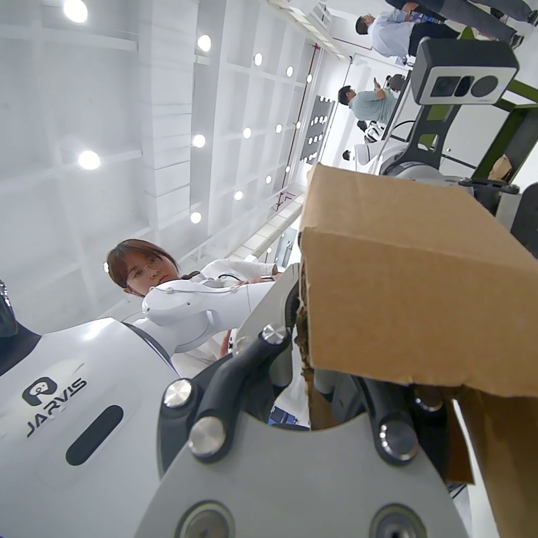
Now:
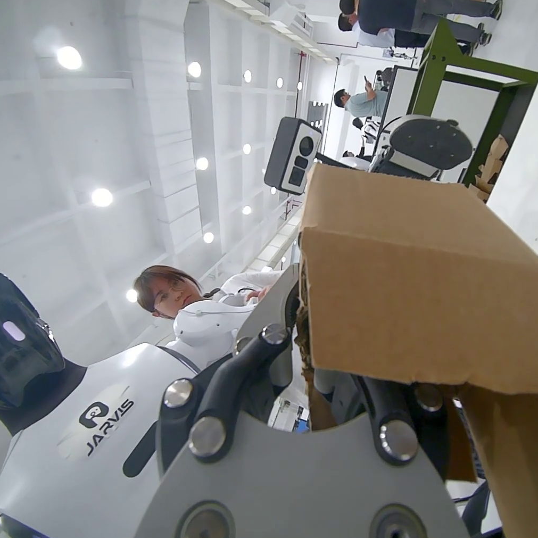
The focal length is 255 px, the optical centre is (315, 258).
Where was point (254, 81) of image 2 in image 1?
[264, 65]
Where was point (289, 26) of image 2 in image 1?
[307, 16]
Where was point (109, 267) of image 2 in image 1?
[86, 234]
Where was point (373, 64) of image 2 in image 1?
[384, 68]
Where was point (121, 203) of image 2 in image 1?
[108, 168]
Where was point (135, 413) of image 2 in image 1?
[88, 395]
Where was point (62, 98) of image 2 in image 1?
[61, 51]
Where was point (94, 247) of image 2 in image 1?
[73, 210]
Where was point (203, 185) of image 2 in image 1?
[197, 163]
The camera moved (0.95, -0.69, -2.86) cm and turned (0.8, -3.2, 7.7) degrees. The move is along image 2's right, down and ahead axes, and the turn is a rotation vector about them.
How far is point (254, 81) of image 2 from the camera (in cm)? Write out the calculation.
Match in image 1: (264, 65)
Lens distortion: small
Corrected for the turn = (264, 65) rotated by (-0.8, 3.2, -7.7) degrees = (255, 80)
Disparity in x = 255 - 254 = 1 px, too small to triangulate
Depth ≈ 510.7 cm
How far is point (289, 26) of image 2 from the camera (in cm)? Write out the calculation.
Match in image 1: (307, 16)
Lens distortion: too large to triangulate
Depth ≈ 449.0 cm
